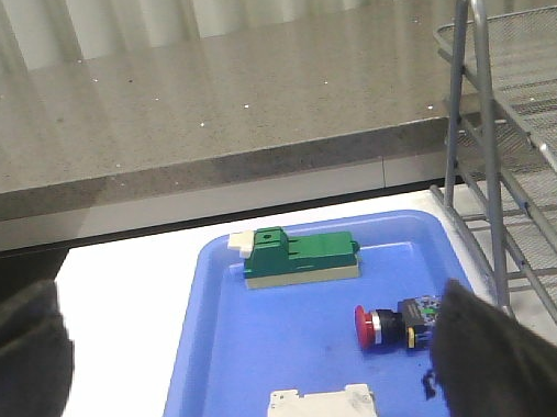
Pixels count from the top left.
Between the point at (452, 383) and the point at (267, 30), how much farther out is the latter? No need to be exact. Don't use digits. one hundred two centimetres
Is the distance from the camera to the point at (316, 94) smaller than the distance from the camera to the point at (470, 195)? no
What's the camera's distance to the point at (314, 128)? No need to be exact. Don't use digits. sixty-six centimetres
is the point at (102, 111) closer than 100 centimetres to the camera yes
